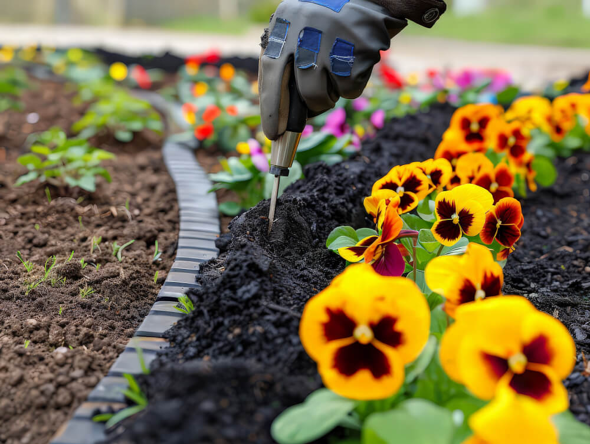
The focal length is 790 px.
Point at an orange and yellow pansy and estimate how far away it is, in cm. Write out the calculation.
Position in the image: (365, 332)
Edges: (337, 392), (391, 277)
Apparent size = √((391 - 337)² + (392 - 277)²) = 127 px
Real size ≈ 6.5 cm
Distance from the camera = focal length · real size / apparent size = 790 · 6.5 / 127 = 40.4 cm
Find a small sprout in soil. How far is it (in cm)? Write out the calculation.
Position in the image: (129, 410)
Edges: (105, 426), (140, 388)
Apparent size = √((140 - 105)² + (426 - 388)²) = 52 px
Real size ≈ 2.8 cm
Distance from the camera = focal length · real size / apparent size = 790 · 2.8 / 52 = 42.5 cm
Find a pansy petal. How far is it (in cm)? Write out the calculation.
Position in the image: (361, 371)
Edges: (318, 368), (403, 374)
Apparent size = √((403 - 318)² + (374 - 368)²) = 85 px
Real size ≈ 4.3 cm
Distance from the camera = focal length · real size / apparent size = 790 · 4.3 / 85 = 40.0 cm
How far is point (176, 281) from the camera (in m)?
0.558
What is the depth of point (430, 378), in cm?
42.4
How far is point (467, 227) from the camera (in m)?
0.499
